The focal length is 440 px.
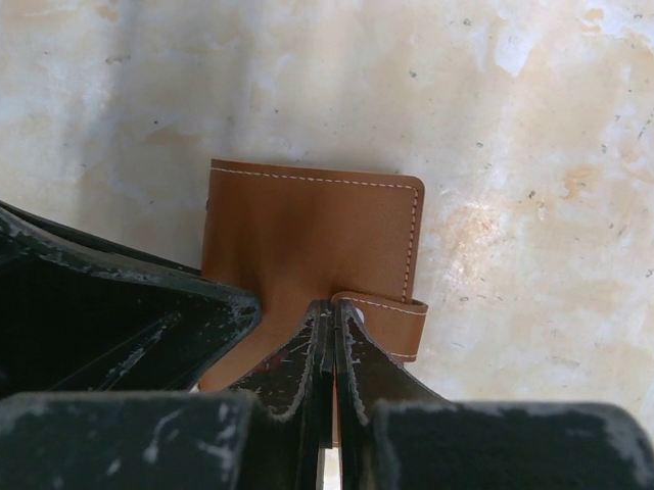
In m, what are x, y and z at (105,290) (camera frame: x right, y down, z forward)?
(-0.053, 0.011, 0.107)

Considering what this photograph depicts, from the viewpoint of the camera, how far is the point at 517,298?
0.176 meters

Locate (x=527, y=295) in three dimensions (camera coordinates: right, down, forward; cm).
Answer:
(8.2, 2.1, 17.6)

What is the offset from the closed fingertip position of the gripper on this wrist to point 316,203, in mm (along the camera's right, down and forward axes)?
(-6, -36, 3)

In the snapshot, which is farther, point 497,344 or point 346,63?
point 497,344

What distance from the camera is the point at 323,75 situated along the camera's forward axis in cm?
16.0

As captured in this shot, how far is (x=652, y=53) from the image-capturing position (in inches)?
6.15

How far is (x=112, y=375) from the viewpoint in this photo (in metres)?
0.110

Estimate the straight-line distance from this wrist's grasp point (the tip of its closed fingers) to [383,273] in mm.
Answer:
22

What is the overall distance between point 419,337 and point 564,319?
0.066 m

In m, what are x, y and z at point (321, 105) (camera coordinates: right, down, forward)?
(-0.002, -0.051, 0.162)

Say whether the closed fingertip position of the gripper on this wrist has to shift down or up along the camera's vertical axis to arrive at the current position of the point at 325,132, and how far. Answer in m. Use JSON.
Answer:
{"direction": "up", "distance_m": 0.063}

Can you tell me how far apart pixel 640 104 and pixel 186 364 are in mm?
184

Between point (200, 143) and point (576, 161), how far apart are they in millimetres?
142

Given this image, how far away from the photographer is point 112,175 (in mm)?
169

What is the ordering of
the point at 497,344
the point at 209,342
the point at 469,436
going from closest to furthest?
the point at 469,436 → the point at 209,342 → the point at 497,344

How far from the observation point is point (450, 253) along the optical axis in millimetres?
173

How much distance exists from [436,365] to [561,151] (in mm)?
98

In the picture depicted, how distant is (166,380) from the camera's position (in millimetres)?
127

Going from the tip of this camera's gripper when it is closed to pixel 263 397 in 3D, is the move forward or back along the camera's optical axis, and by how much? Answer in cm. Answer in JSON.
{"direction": "back", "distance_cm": 7.7}

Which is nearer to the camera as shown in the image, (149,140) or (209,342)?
(209,342)

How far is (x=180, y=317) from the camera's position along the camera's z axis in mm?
127

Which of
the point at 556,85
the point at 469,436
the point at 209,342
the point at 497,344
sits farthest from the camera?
the point at 497,344

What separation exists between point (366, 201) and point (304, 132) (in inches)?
1.48

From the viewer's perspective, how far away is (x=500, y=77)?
0.159 m

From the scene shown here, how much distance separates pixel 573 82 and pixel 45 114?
0.194 m

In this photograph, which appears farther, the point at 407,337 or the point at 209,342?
the point at 407,337
